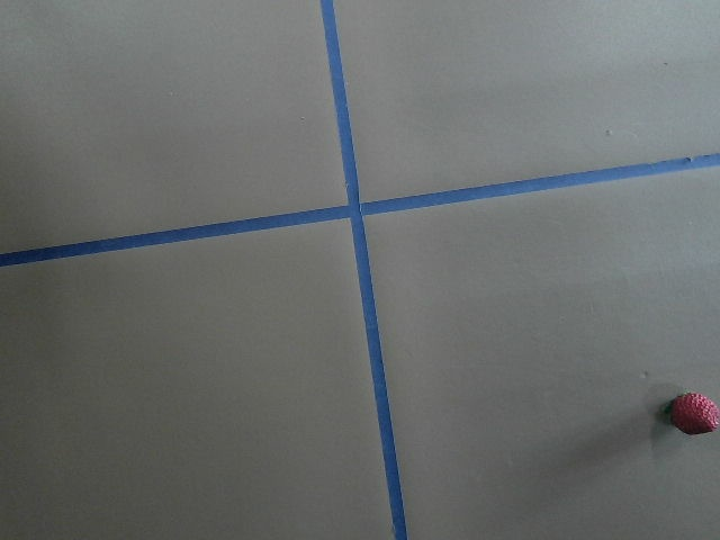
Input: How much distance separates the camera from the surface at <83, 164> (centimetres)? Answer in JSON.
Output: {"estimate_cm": 41.6}
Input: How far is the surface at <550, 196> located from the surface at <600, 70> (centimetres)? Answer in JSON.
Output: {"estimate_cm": 10.7}
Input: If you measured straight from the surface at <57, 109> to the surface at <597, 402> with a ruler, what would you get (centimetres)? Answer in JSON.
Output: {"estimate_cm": 48.4}
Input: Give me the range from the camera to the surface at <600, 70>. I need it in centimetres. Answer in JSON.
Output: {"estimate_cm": 41.1}
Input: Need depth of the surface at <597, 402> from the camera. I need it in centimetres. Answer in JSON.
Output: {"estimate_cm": 40.5}
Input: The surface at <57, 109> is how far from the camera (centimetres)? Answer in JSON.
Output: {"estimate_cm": 41.7}
